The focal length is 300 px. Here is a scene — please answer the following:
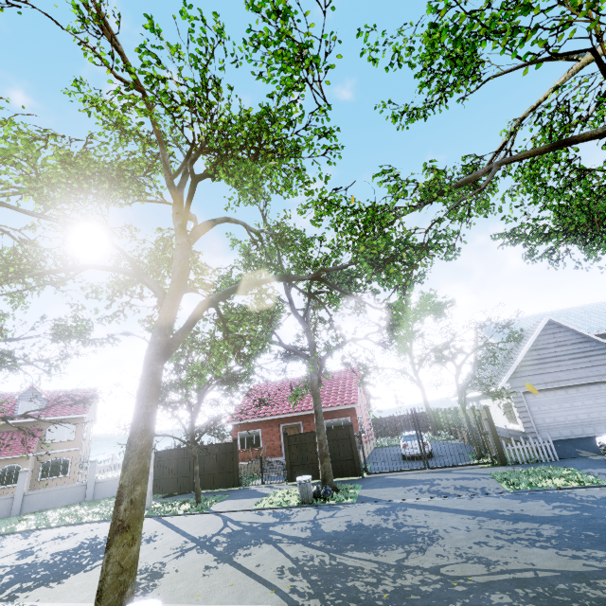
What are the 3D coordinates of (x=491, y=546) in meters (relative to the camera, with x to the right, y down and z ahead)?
(4.21, 5.43, 6.75)

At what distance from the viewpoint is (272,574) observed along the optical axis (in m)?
6.86

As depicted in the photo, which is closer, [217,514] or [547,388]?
[217,514]

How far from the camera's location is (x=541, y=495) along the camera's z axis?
31.8 ft

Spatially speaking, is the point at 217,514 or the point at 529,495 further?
the point at 217,514

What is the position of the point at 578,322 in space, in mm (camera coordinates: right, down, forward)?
(22213, 1568, 24469)

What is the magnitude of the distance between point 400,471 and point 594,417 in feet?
32.9

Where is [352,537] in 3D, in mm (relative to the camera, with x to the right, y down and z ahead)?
(1365, 6435, 8320)

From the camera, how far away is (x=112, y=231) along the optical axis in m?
11.1

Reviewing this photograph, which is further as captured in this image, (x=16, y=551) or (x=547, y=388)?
(x=547, y=388)

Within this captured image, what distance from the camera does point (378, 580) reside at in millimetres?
5996

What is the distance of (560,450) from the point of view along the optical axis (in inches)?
559

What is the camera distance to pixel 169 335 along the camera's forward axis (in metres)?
7.18

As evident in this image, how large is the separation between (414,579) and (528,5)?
34.0ft

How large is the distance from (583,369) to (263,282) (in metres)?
17.7

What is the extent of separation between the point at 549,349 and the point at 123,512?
20.0 m

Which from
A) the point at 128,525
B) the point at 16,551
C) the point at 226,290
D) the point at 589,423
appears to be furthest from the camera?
the point at 589,423

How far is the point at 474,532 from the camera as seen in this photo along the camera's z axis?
24.9ft

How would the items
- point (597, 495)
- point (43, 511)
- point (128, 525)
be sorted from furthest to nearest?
point (43, 511), point (597, 495), point (128, 525)

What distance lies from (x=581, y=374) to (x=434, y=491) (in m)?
10.9

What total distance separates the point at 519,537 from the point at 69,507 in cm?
2344

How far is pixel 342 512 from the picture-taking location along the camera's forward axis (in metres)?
10.7

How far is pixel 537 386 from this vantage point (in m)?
16.1
